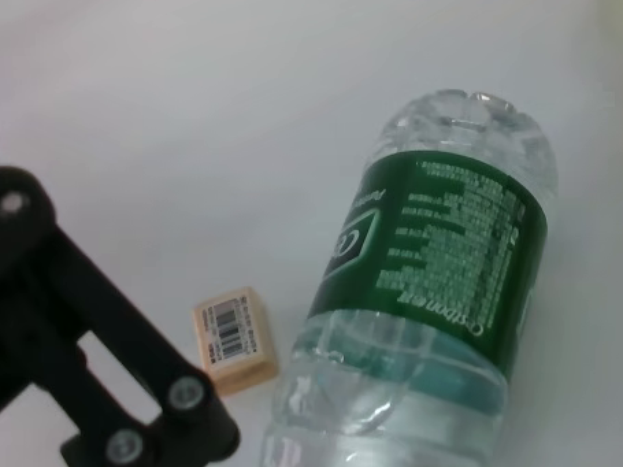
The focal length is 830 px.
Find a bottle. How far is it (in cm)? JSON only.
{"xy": [392, 393], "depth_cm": 19.9}
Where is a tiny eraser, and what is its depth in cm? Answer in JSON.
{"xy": [236, 347], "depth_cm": 26.7}
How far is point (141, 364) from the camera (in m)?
0.131
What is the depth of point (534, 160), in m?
0.237
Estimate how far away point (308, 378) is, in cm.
20.6
